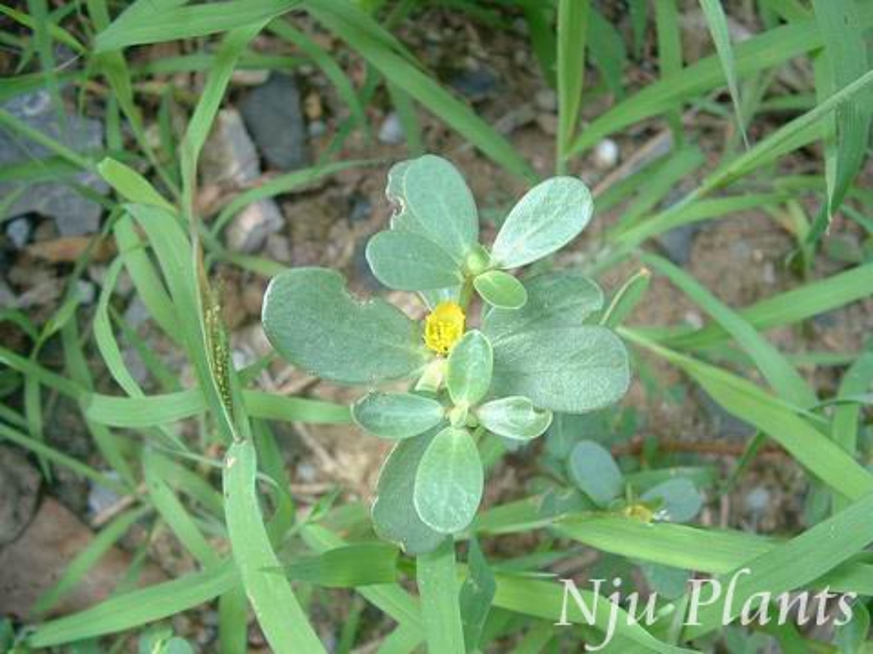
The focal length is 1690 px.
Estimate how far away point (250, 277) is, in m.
0.324
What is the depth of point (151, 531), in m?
0.298
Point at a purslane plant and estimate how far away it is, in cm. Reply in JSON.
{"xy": [453, 344], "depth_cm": 20.7}
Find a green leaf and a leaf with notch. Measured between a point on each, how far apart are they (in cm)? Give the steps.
Green leaf: pixel (137, 607), depth ≈ 25.0 cm
Leaf with notch: pixel (339, 329), depth ≈ 20.9 cm
Offset across the image ≈ 5.2 cm
Depth offset = 25.0 − 20.9 = 4.1 cm
Distance = √(offset across the image² + depth offset²) = √(5.2² + 4.1²) = 6.6 cm
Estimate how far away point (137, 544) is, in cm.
31.1
